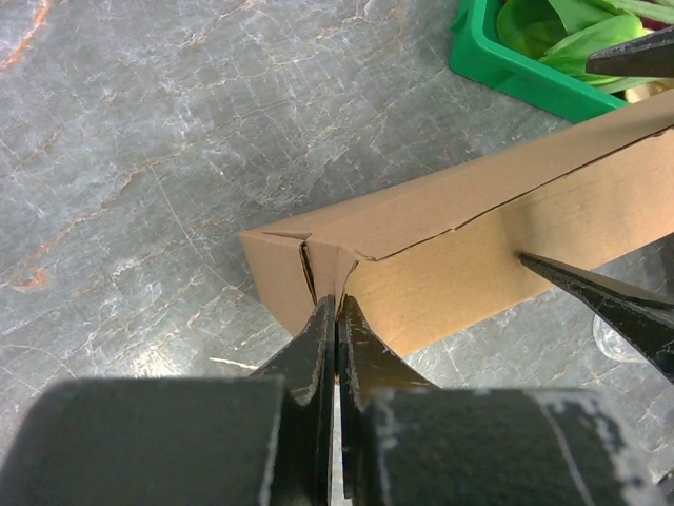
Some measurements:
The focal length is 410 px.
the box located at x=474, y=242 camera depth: 19.0 cm.
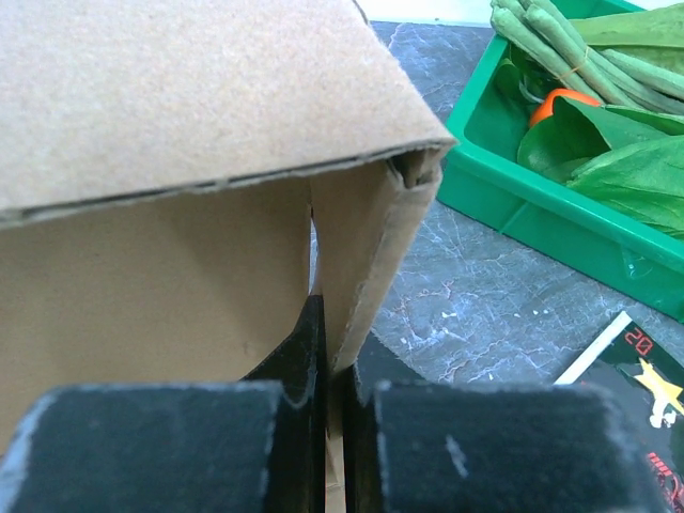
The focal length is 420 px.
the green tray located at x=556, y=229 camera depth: 25.2 cm.
